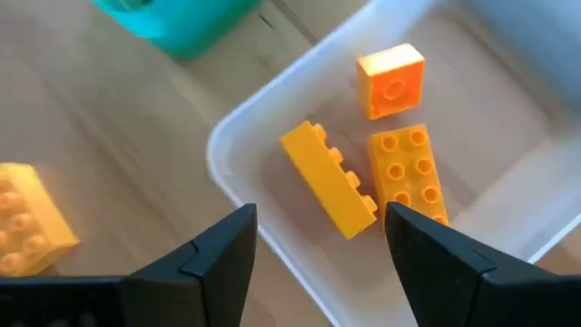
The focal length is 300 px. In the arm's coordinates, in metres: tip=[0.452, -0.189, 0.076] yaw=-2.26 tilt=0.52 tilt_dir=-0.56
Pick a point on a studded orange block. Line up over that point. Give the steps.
Studded orange block: at (37, 236)
Going straight down, the gripper lands at: (322, 213)
Gap right in the picture: about -0.167 m
Gap up in the picture: about -0.014 m
Picture right, in the arm's axes = (cos(yaw), sin(yaw)) = (cos(-2.26), sin(-2.26)) = (-0.636, -0.772)
Picture up, in the arm's axes = (-sin(yaw), cos(yaw)) = (0.772, -0.636)
Move = gap right * picture right + gap up * picture up = -0.167 * (-0.636, -0.772) + (-0.014) * (0.772, -0.636) = (0.095, 0.138) m
Goal = tip + move = (0.452, -0.189) + (0.095, 0.138) = (0.547, -0.051) m
Distance to move = sqrt(0.095^2 + 0.138^2) = 0.168 m
Lined up before moving (within 0.02 m)? 0.168 >= 0.02, so no
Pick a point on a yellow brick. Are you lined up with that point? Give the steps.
Yellow brick: at (349, 208)
Going straight down, the gripper lands at: (322, 213)
Gap right in the picture: about 0.014 m
Gap up in the picture: about 0.003 m
Picture right, in the arm's axes = (cos(yaw), sin(yaw)) = (cos(-2.26), sin(-2.26)) = (-0.636, -0.772)
Picture up, in the arm's axes = (-sin(yaw), cos(yaw)) = (0.772, -0.636)
Move = gap right * picture right + gap up * picture up = 0.014 * (-0.636, -0.772) + 0.003 * (0.772, -0.636) = (-0.007, -0.013) m
Goal = tip + move = (0.452, -0.189) + (-0.007, -0.013) = (0.445, -0.202) m
Distance to move = sqrt((-0.007)^2 + (-0.013)^2) = 0.015 m
Lined up (within 0.02 m)? 0.015 < 0.02, so yes
